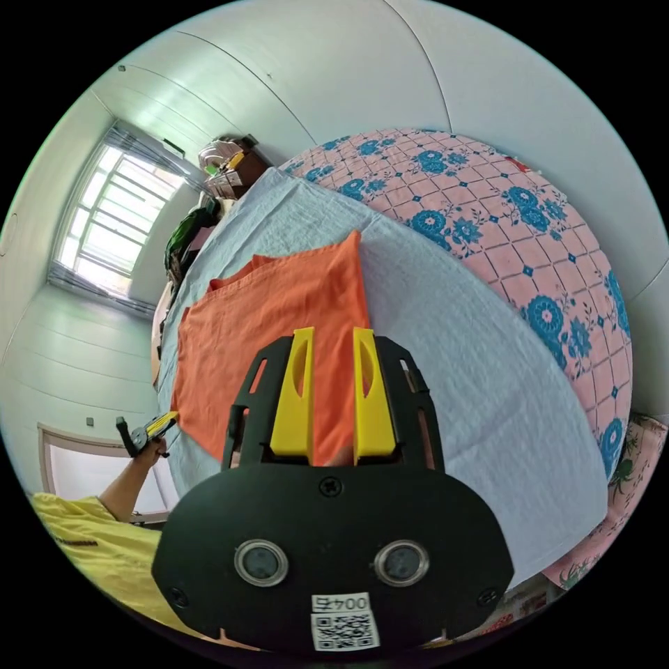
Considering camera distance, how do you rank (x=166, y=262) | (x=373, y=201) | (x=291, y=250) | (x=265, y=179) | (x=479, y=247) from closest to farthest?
(x=479, y=247), (x=373, y=201), (x=291, y=250), (x=265, y=179), (x=166, y=262)

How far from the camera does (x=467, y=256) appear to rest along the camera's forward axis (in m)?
0.165

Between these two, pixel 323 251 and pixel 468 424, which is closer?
pixel 468 424

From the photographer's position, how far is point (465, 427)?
13.2 cm

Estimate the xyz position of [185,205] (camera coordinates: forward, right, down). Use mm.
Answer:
(1648, -1851, -1659)

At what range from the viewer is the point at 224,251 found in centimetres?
45.0

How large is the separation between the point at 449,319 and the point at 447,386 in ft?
0.198

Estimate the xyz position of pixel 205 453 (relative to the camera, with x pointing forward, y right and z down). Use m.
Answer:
(0.315, -0.270, 0.239)

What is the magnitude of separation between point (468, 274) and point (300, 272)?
0.204m

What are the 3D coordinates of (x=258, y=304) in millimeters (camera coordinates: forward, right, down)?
(296, -121, -55)

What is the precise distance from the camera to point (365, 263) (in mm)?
220

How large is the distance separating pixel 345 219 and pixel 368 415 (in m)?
0.273

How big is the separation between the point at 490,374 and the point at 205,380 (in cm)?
44.1

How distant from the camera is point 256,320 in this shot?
0.288 m

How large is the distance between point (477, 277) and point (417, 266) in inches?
2.52

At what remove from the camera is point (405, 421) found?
0.066 metres

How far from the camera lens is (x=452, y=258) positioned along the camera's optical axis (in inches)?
6.65

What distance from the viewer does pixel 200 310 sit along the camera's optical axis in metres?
0.419

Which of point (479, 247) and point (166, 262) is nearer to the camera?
point (479, 247)

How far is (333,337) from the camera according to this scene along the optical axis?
0.685 feet

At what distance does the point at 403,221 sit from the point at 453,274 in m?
0.100

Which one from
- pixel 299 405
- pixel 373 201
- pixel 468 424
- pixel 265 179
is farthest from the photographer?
pixel 265 179

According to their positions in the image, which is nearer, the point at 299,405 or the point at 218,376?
the point at 299,405
